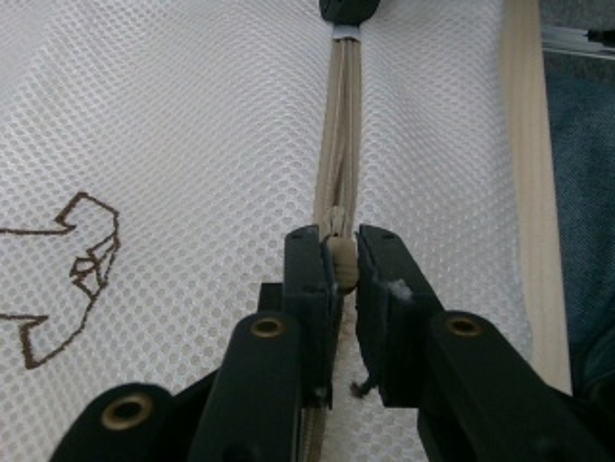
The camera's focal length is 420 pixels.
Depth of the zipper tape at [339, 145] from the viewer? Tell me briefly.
16.0cm, roughly.
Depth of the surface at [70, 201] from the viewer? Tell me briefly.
15.9cm, roughly.
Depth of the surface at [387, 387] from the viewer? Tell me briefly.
7.6cm, roughly.
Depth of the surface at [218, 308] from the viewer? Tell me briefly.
13.1cm, roughly.
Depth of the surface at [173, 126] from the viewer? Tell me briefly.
17.4cm, roughly.
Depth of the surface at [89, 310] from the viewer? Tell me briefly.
14.1cm, roughly.
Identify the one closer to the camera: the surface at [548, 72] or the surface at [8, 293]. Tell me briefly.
The surface at [8, 293], it seems.
